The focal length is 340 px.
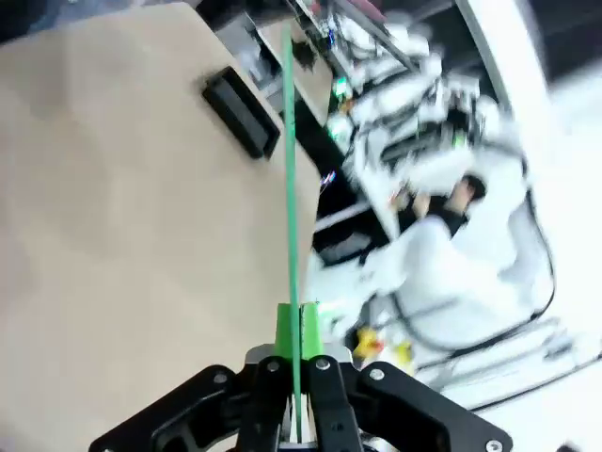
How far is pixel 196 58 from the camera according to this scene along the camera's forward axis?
0.599 metres

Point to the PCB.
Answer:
(289, 160)

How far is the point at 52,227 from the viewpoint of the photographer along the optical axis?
0.256 m

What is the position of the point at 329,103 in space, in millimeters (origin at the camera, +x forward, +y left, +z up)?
(2055, -184, 810)

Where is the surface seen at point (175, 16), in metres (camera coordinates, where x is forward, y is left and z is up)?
(0.592, 0.267, 0.457)

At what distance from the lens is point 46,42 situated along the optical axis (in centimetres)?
29.5

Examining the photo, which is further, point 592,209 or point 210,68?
point 592,209

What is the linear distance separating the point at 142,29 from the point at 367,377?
2.054 ft

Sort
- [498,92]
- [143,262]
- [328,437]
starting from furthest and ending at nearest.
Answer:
[498,92], [143,262], [328,437]

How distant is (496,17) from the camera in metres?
2.682

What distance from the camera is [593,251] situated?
6.502 feet

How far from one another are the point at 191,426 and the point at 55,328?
224 mm

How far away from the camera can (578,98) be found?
2.682 meters

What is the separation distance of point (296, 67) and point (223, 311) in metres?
1.656

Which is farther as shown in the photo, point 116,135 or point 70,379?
point 116,135

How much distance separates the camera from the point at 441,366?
6.890 ft

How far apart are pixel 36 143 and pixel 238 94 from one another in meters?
0.473

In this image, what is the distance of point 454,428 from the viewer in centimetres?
7.5
